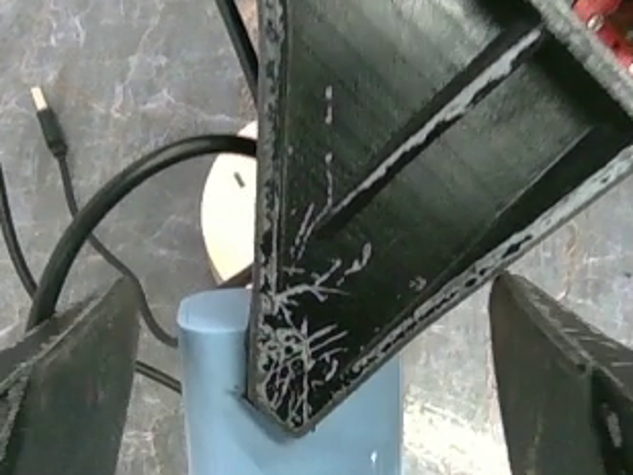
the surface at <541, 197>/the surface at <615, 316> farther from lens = The surface at <615, 316>.
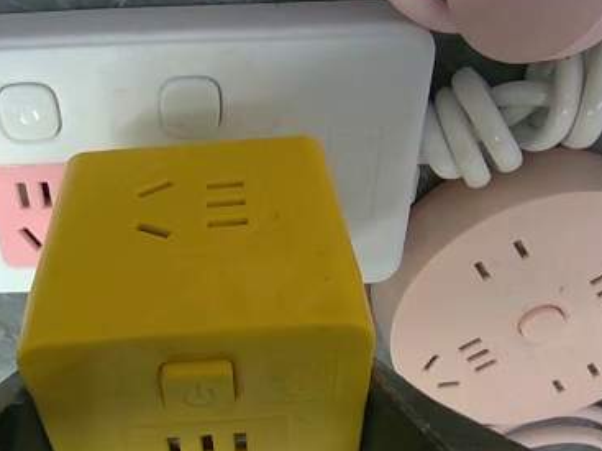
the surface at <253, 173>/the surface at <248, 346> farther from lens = The surface at <253, 173>.
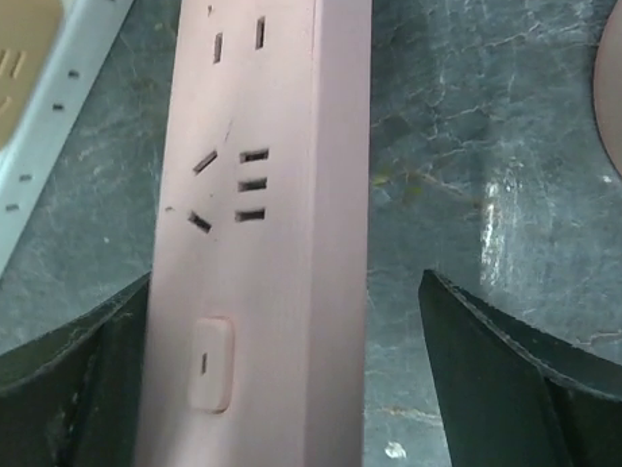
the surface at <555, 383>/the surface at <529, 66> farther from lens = The surface at <529, 66>.
